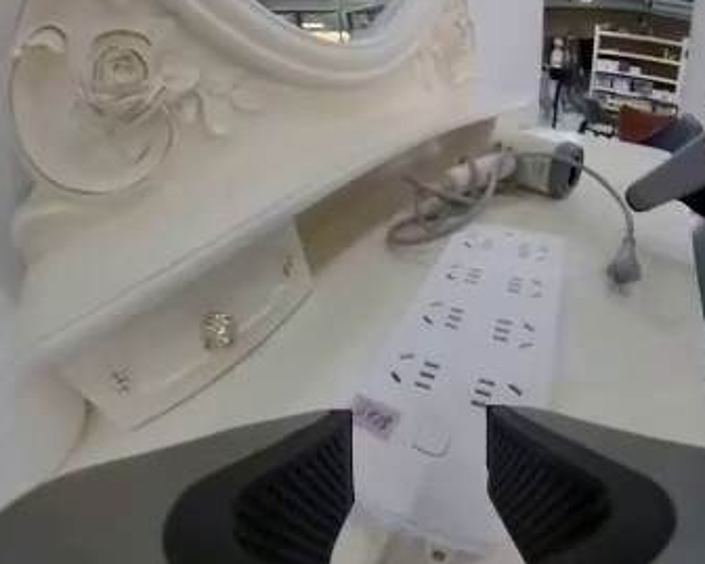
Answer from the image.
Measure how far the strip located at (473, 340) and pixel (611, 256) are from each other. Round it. Roughly 7 in
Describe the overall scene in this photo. A two-jawed gripper with dark ridged pads reaches over a cream dressing table with an ornate mirror frame and a small drawer. A white power strip lies on the tabletop, with a hair dryer and its grey cord behind it. Shelves and chairs are visible in the background.
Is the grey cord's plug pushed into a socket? No, the plug is hanging free.
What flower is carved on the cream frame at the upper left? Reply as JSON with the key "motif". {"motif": "rose"}
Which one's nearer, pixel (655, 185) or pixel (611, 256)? Pixel (655, 185)
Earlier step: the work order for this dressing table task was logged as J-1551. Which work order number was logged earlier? J-1551
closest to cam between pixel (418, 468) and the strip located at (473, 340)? Pixel (418, 468)
